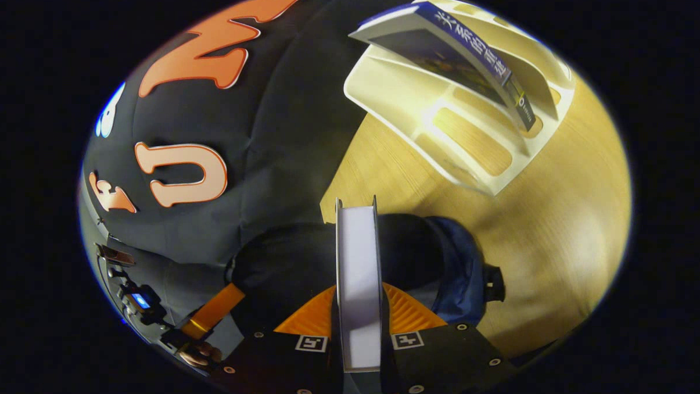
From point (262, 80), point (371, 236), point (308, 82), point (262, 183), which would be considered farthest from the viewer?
point (262, 183)

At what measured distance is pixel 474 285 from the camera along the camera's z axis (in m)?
0.168

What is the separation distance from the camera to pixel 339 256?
150mm

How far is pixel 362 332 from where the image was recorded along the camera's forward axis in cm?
10.2

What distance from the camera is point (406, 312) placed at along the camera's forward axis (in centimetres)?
8.9

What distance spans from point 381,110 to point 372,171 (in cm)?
21.7

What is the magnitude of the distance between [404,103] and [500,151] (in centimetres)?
18.4

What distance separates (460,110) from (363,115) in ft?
1.045

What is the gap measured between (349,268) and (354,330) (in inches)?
2.34

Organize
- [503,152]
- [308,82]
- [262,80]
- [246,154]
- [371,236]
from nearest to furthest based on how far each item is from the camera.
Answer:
[371,236] < [503,152] < [262,80] < [308,82] < [246,154]

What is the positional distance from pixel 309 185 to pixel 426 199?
44.8 cm

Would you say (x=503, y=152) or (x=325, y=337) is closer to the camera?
(x=325, y=337)

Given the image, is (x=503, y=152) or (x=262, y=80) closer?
(x=503, y=152)

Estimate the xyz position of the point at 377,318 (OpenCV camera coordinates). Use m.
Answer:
(0.021, 0.102, 0.109)

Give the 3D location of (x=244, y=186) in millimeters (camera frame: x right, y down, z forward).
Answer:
(-338, -43, 529)

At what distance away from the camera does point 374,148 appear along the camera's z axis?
45.7 cm

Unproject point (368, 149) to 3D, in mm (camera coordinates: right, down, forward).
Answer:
(50, -147, 484)

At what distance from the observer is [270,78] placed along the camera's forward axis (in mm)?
300

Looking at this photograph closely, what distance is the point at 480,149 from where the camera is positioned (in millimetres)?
216

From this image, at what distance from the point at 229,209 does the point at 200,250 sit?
0.921 feet

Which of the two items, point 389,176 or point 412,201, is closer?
point 412,201

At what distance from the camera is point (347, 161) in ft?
1.911

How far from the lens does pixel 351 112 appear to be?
1.558 ft
